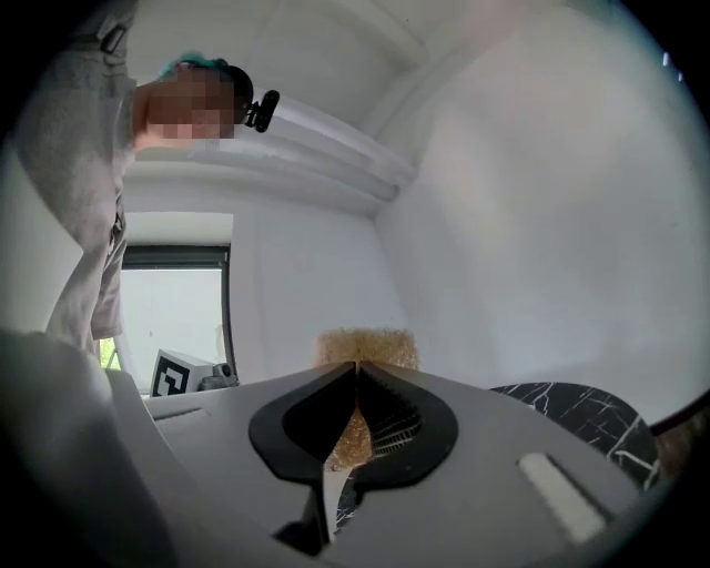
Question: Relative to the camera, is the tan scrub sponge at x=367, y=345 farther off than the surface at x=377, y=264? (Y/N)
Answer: N

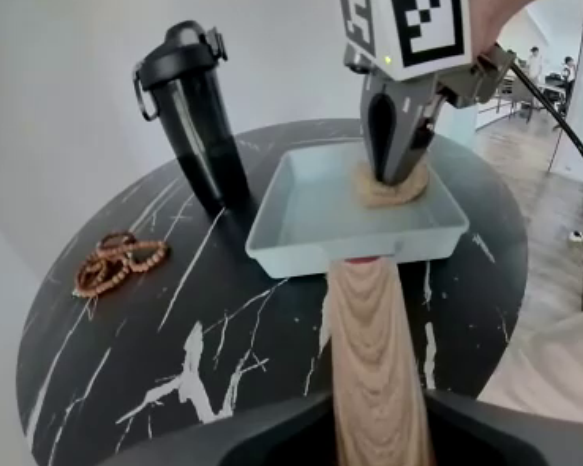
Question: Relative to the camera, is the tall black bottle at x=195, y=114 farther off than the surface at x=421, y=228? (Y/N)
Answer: Y

